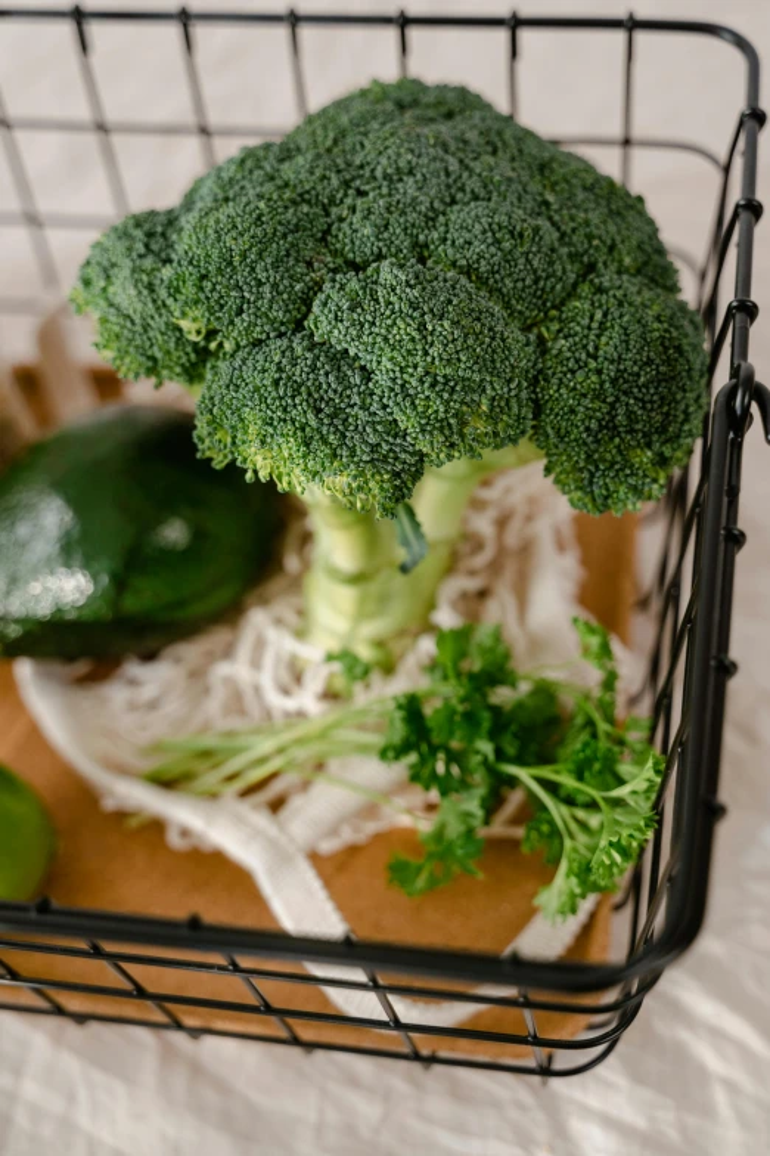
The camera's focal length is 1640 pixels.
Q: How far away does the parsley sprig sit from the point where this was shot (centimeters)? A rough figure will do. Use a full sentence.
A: The camera sees the parsley sprig at a depth of 41 centimetres.
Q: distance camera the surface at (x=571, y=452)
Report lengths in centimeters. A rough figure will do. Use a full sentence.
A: Seen from the camera, the surface at (x=571, y=452) lies at a depth of 38 centimetres.
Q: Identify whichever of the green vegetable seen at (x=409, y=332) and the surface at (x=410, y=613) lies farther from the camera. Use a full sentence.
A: Given the green vegetable seen at (x=409, y=332) and the surface at (x=410, y=613), the farther one from the lens is the surface at (x=410, y=613).
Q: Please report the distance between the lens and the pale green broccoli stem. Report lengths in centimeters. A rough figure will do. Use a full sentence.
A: The pale green broccoli stem lies at roughly 44 centimetres from the camera.
